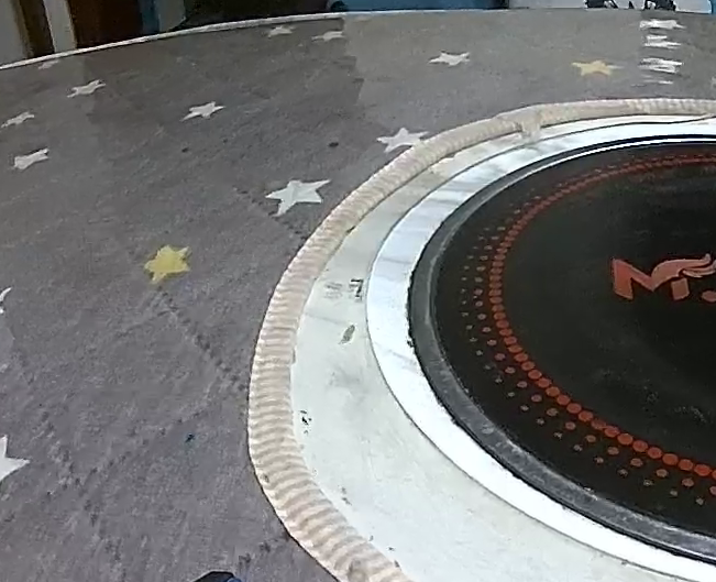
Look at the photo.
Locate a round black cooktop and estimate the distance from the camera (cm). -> <684, 359>, 20.9 centimeters
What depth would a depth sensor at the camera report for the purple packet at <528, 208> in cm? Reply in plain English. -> This photo doesn't show any purple packet.
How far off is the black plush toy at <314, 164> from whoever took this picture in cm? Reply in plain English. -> The camera can't see the black plush toy from here.
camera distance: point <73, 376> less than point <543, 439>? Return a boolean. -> false
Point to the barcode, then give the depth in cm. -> There isn't a barcode in this view.
